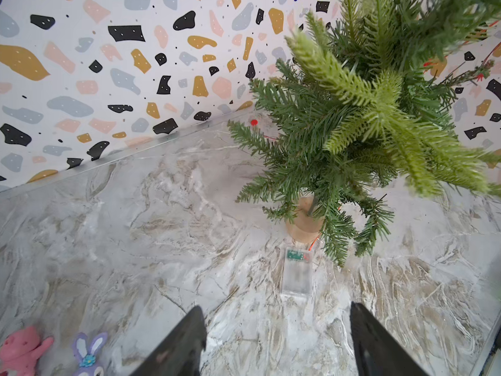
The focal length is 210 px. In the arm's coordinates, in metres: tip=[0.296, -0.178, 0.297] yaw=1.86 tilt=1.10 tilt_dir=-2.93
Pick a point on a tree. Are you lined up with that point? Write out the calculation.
Tree: pixel (361, 116)
Where the gripper would land if lowered straight down: (252, 347)
Gap right in the image ≈ 0.058 m
Gap up in the image ≈ 0.121 m
Image right, in the arm's axes = (cos(yaw), sin(yaw)) = (cos(1.86), sin(1.86)) = (-0.285, 0.958)
Image up, in the arm's axes = (-sin(yaw), cos(yaw)) = (-0.958, -0.285)
Move = gap right × image right + gap up × image up = 0.058 × (-0.285, 0.958) + 0.121 × (-0.958, -0.285) = (-0.132, 0.021) m
Target = tip + move = (0.296, -0.178) + (-0.132, 0.021) = (0.164, -0.157) m
Distance to move = √((-0.132)² + 0.021²) = 0.134 m
Lined up (within 0.02 m)? 0.134 ≥ 0.02, so no
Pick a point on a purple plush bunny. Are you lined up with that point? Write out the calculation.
Purple plush bunny: pixel (85, 353)
Where the gripper would land if lowered straight down: (252, 347)
Gap right in the image ≈ -0.218 m
Gap up in the image ≈ -0.008 m
Image right, in the arm's axes = (cos(yaw), sin(yaw)) = (cos(1.86), sin(1.86)) = (-0.285, 0.958)
Image up, in the arm's axes = (-sin(yaw), cos(yaw)) = (-0.958, -0.285)
Move = gap right × image right + gap up × image up = -0.218 × (-0.285, 0.958) + (-0.008) × (-0.958, -0.285) = (0.070, -0.207) m
Target = tip + move = (0.296, -0.178) + (0.070, -0.207) = (0.366, -0.385) m
Distance to move = √(0.070² + (-0.207)²) = 0.219 m
Lined up (within 0.02 m)? 0.219 ≥ 0.02, so no
